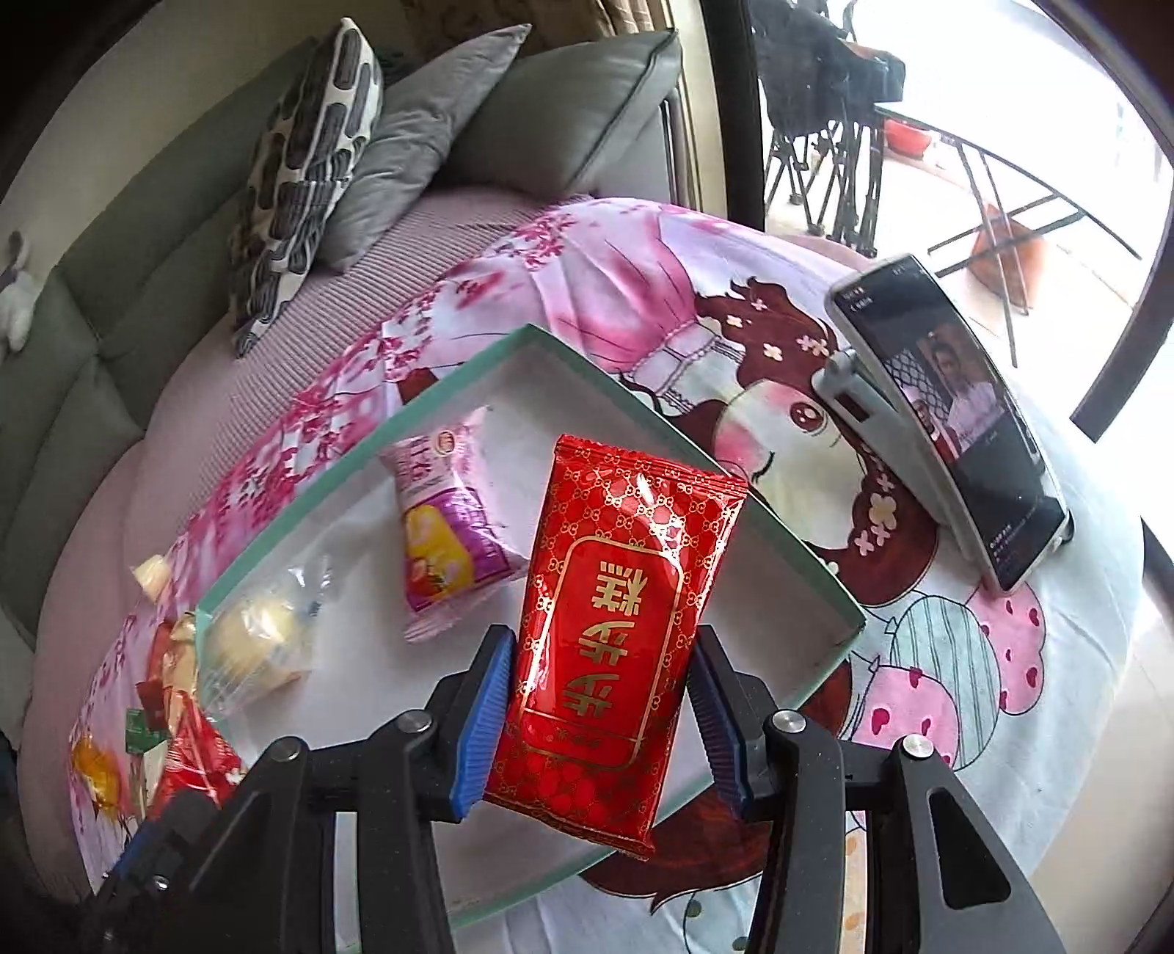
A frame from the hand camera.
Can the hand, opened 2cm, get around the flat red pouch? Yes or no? No.
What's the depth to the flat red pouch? 10.8cm.
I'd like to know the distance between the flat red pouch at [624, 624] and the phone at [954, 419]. 16.9cm.
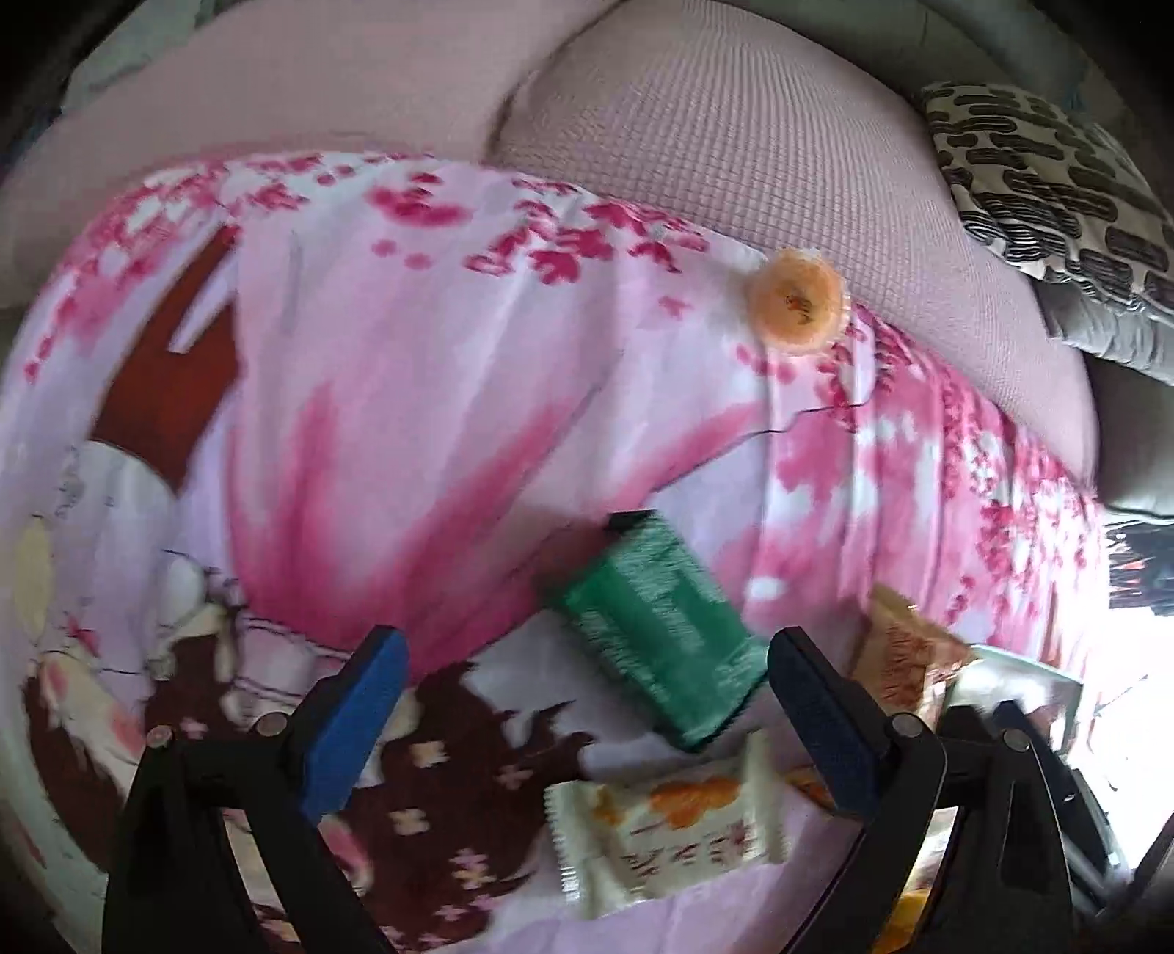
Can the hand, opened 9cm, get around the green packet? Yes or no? Yes.
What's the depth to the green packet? 12.5cm.
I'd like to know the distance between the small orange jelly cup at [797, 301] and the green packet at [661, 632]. 14.3cm.
